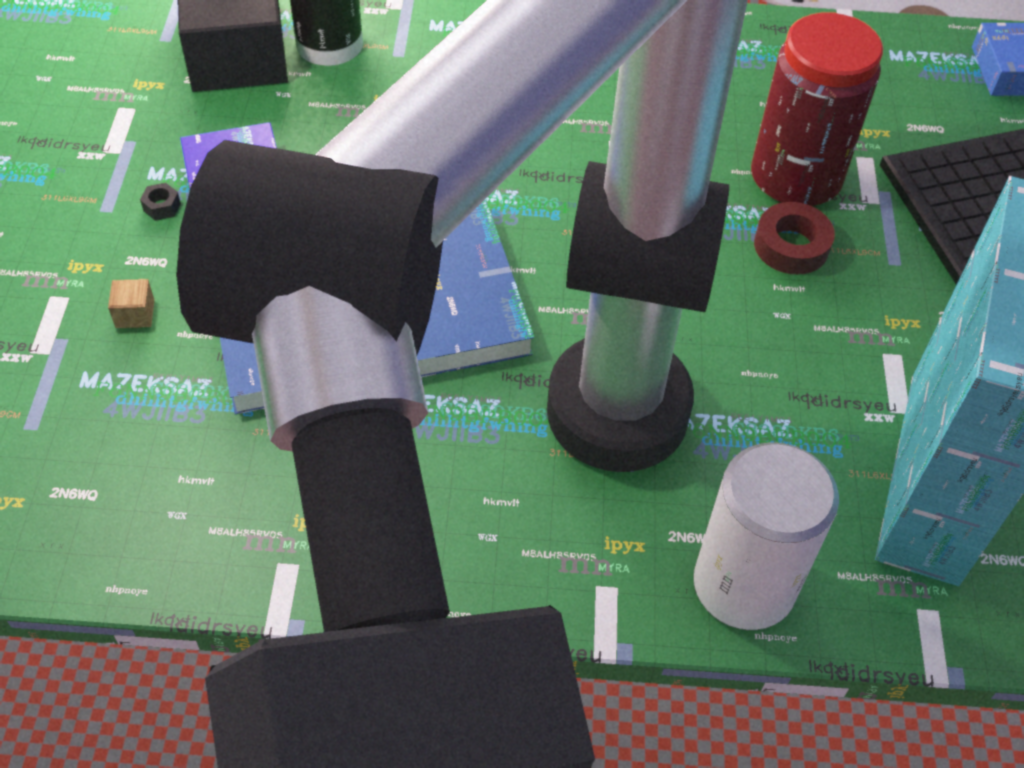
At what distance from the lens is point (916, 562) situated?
2.668ft

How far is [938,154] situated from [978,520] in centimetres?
38.8

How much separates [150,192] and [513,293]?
30.1cm

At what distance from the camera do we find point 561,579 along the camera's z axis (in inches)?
32.04

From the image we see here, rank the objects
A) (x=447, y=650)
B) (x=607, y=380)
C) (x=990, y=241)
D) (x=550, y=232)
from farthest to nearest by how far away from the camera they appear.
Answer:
(x=550, y=232) > (x=607, y=380) > (x=990, y=241) > (x=447, y=650)

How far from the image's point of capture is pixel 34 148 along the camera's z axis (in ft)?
3.37

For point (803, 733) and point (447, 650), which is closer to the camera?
point (447, 650)

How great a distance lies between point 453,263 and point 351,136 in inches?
18.09

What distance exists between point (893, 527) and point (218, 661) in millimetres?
1003

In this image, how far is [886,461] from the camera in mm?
874

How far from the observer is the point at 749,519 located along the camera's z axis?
2.309 feet

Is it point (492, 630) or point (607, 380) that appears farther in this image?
point (607, 380)

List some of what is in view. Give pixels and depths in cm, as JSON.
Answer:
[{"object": "cube", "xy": [131, 303], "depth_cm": 90.3}, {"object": "jar", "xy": [816, 108], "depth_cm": 92.5}]

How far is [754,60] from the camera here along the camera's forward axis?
111.6cm

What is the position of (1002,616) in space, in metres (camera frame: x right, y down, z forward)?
(0.313, 0.148, 0.807)

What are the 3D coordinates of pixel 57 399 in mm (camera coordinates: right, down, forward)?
(-318, 11, 885)

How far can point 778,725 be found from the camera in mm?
1527

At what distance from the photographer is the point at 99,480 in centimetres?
84.7
